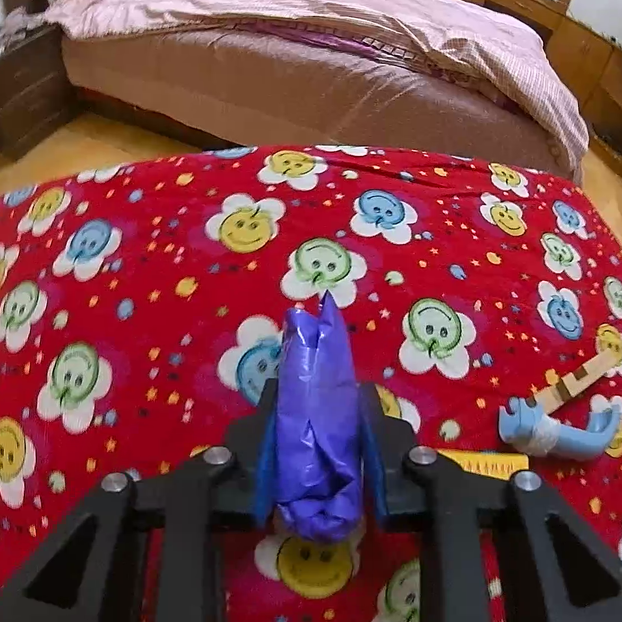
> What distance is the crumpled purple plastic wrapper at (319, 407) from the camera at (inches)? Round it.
4 in
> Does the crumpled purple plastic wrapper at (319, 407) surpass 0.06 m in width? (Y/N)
N
